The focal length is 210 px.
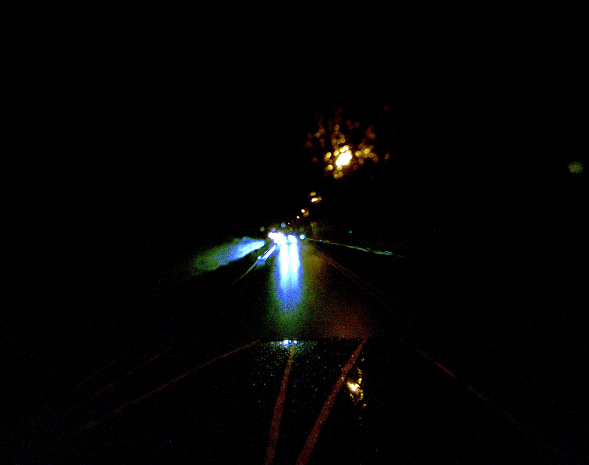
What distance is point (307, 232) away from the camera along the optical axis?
74.8 metres

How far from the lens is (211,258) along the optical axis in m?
7.96

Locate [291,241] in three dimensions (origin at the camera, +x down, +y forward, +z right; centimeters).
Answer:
(97, 3082, -62)

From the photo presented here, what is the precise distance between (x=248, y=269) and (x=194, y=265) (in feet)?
8.96

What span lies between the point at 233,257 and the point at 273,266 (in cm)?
219

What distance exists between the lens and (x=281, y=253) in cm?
1679

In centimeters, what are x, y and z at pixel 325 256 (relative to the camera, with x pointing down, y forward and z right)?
(141, 1341, 193)

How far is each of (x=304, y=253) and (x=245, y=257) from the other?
491 centimetres

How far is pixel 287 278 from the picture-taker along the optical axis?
7.61 meters

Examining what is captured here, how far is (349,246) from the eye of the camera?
2065cm

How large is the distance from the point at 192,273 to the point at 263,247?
50.6 feet

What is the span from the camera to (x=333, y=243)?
26.8 meters

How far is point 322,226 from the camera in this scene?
1660 inches

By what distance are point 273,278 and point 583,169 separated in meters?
8.96

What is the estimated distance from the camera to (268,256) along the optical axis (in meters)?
15.7

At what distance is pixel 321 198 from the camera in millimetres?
19297

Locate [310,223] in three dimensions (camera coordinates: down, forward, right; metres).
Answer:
(-3.73, 67.17, 4.80)
